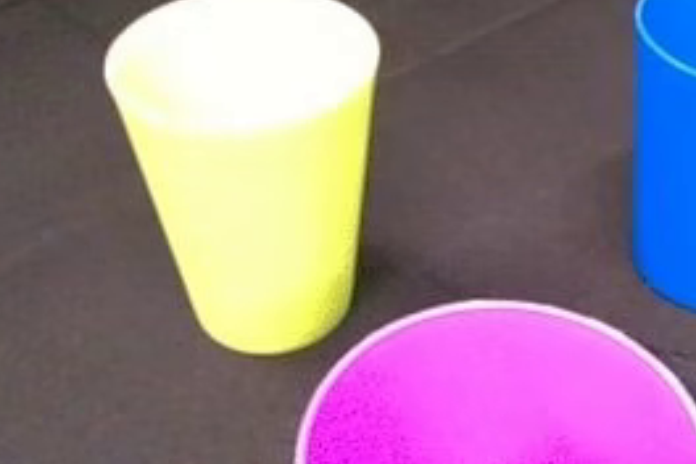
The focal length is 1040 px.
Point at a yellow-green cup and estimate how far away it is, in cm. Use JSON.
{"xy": [243, 88], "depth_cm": 27.9}
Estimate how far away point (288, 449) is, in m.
0.257
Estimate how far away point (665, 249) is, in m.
0.287
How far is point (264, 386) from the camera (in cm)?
27.3
